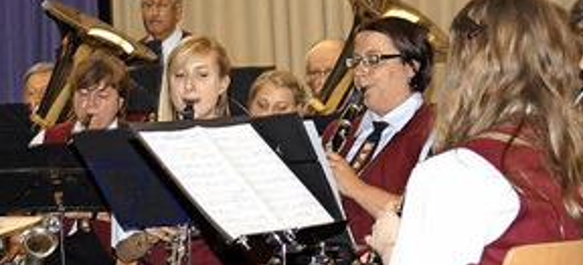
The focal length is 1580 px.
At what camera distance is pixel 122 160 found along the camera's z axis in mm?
5262

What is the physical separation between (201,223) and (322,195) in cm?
87

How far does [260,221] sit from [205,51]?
6.28 feet

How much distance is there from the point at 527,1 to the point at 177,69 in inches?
114

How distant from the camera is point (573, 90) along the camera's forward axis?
140 inches

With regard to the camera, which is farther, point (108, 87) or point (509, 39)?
point (108, 87)

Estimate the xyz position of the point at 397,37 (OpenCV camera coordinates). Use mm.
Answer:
(373, -334, 5573)

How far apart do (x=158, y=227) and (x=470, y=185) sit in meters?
2.53

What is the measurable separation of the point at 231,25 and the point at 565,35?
25.0ft

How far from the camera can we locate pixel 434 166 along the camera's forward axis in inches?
126

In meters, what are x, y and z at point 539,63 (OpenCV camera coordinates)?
(0.55, -0.15, 3.52)

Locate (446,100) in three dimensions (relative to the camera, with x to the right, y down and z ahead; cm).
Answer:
(34, -7, 351)

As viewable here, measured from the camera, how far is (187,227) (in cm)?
557

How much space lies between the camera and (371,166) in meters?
5.38

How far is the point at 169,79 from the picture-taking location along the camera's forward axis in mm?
6384

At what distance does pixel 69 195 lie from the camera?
5.86 m

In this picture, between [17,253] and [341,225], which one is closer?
[341,225]

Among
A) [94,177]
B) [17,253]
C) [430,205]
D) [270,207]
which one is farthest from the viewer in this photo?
[17,253]

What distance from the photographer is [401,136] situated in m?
5.39

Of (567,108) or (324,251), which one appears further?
(324,251)

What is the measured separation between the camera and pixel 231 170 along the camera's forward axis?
176 inches

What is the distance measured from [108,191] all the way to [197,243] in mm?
741

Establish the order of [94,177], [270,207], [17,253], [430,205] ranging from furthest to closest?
1. [17,253]
2. [94,177]
3. [270,207]
4. [430,205]
